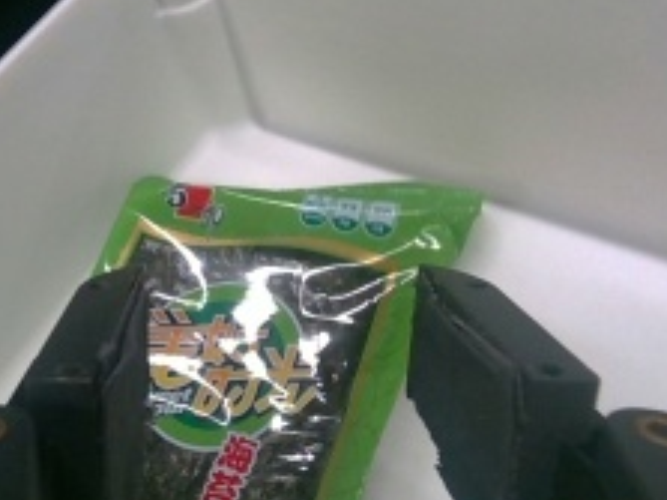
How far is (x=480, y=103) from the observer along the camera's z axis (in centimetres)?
19.1

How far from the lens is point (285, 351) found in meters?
0.175

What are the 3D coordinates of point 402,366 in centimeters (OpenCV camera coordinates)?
(1.7, 2.9, 16.7)

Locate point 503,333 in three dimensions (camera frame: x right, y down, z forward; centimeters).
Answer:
(2.1, 1.0, 8.4)

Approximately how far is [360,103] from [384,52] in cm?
2.4

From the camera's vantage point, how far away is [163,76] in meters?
0.226

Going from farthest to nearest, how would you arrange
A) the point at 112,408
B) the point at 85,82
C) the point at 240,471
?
the point at 85,82
the point at 240,471
the point at 112,408

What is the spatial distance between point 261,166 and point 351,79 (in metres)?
0.049

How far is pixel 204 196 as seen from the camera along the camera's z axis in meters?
0.206

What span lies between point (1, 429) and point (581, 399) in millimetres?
62

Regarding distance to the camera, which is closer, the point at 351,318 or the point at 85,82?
the point at 351,318

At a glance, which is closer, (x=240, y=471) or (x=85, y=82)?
(x=240, y=471)

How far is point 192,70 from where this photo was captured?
0.233 metres

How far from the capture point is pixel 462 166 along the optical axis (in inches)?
8.31

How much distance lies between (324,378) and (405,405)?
26 millimetres

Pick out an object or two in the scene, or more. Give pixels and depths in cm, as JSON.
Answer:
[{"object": "green snack packet", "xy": [252, 417], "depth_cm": 16.6}, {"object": "white bin", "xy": [554, 88], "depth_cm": 17.4}]

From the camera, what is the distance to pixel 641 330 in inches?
7.09

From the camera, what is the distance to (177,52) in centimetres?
22.7
